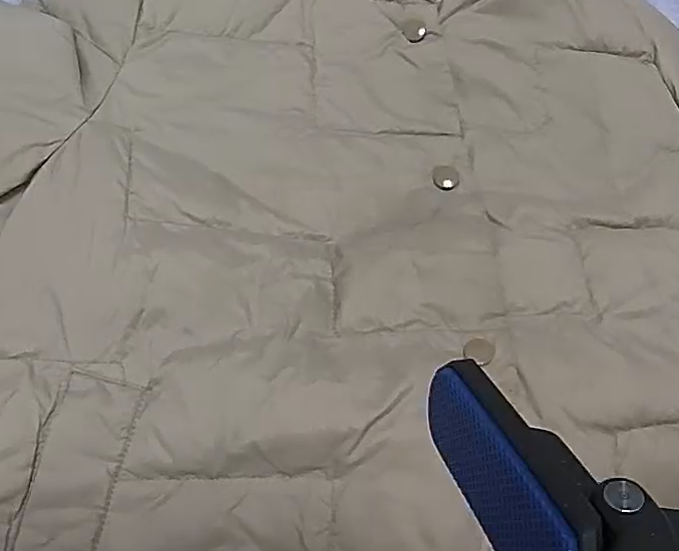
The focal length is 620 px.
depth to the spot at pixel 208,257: 0.29 metres
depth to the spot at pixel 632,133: 0.37 metres
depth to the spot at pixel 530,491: 0.08 metres
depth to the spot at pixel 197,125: 0.32 metres
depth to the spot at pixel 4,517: 0.23 metres
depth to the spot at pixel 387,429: 0.26 metres
